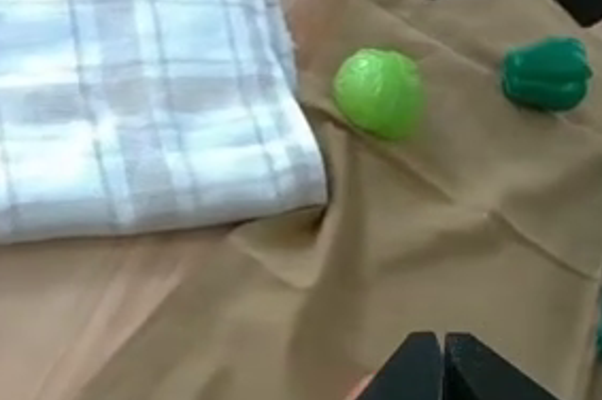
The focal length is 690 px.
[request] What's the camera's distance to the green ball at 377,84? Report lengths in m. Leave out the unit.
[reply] 0.376
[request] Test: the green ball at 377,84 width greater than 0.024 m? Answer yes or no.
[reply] yes
